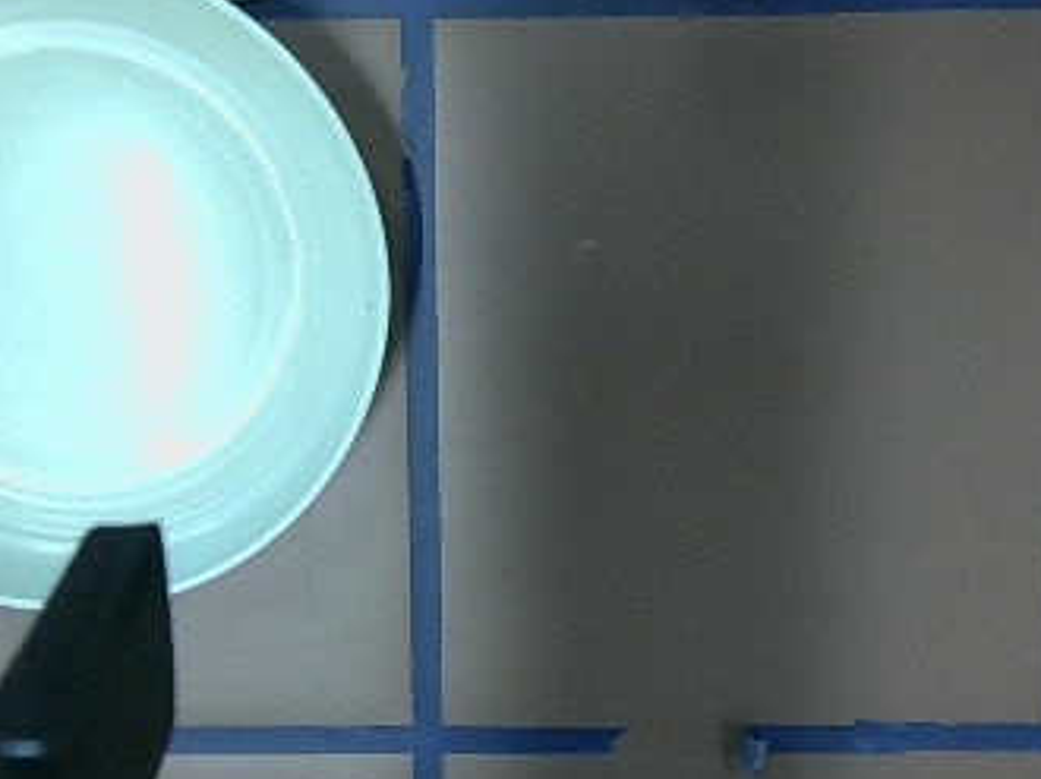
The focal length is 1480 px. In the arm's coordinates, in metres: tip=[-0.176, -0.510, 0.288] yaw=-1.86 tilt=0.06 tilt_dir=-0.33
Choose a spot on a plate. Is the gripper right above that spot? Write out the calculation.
Plate: at (52, 279)
Where the gripper would land: (560, 195)
Offset right in the image ≈ -0.153 m
Offset up in the image ≈ -0.024 m
Image right, in the arm's axes = (cos(yaw), sin(yaw)) = (cos(-1.86), sin(-1.86)) = (-0.285, -0.958)
Image up, in the arm's axes = (-sin(yaw), cos(yaw)) = (0.958, -0.285)
Move = offset right × image right + offset up × image up = -0.153 × (-0.285, -0.958) + (-0.024) × (0.958, -0.285) = (0.021, 0.153) m
Goal = tip + move = (-0.176, -0.510) + (0.021, 0.153) = (-0.155, -0.357) m
Distance to move = √(0.021² + 0.153²) = 0.154 m
Lined up (within 0.02 m)? 0.154 ≥ 0.02, so no
